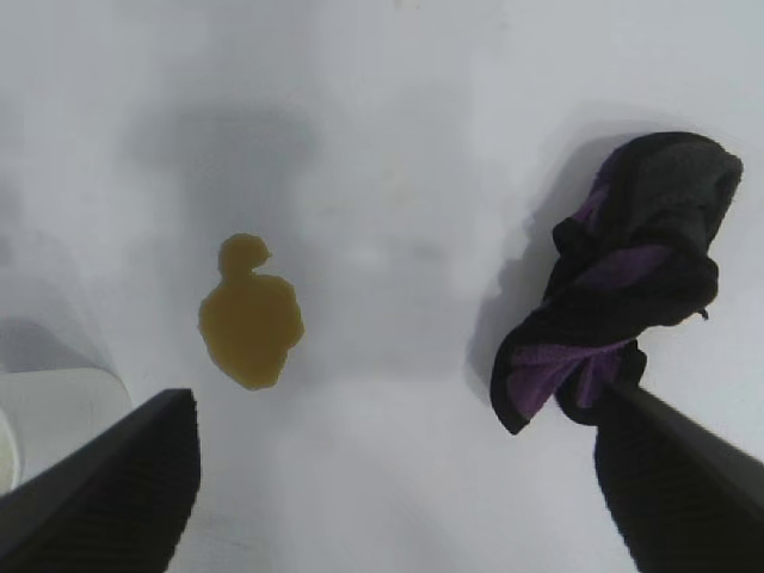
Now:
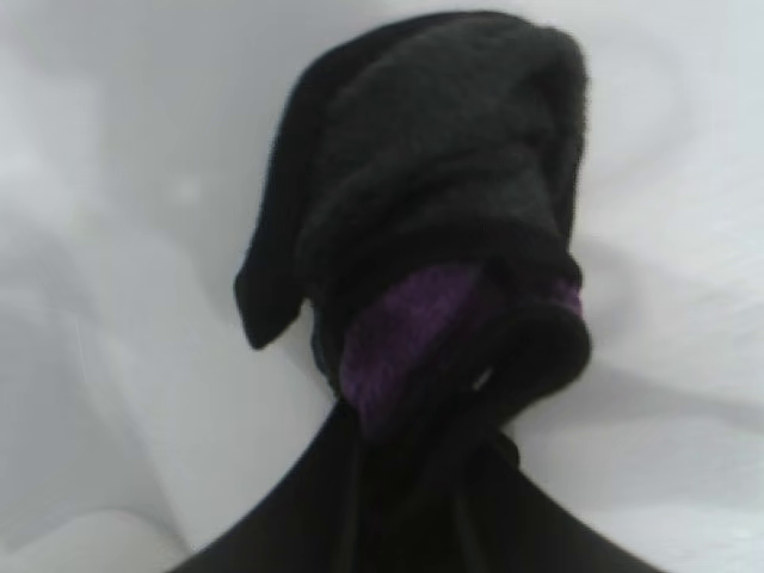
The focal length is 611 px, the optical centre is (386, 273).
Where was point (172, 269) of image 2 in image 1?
[190, 250]
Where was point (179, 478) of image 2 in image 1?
[184, 363]
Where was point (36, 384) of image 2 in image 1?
[113, 316]
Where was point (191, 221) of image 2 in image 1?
[201, 226]
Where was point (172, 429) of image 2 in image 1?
[183, 336]
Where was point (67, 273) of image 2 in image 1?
[136, 255]
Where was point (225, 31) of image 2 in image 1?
[224, 137]
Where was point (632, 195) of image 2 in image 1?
[406, 205]
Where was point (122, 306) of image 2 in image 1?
[163, 271]
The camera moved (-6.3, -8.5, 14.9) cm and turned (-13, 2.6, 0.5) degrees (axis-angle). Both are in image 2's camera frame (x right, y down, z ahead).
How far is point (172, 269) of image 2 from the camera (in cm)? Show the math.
Same point in image 1: (190, 250)
Lens distortion: small
Without the rotation = (190, 250) rotated by (13, -2.6, -0.5) degrees = (150, 108)
Parallax in y = 108 - 269 = -161 px
Pixels from centre = 108 - 273 = -165 px
Depth = (focal length * move down - pixels from centre * move ahead) / parallax = (611 * (-8.5) - (-165) * 14.9) / (-161) = (-5193.5 - (-2458.5)) / (-161) = -2735 / (-161) = 17.0 cm
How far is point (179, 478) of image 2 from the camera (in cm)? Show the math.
Same point in image 1: (184, 363)
Lens distortion: small
Without the rotation = (184, 363) rotated by (13, -2.6, -0.5) degrees = (155, 226)
Parallax in y = 226 - 478 = -252 px
Pixels from centre = 226 - 273 = -47 px
Depth = (focal length * move down - pixels from centre * move ahead) / parallax = (611 * (-8.5) - (-47) * 14.9) / (-252) = (-5193.5 - (-700.3)) / (-252) = -4493.2 / (-252) = 17.8 cm
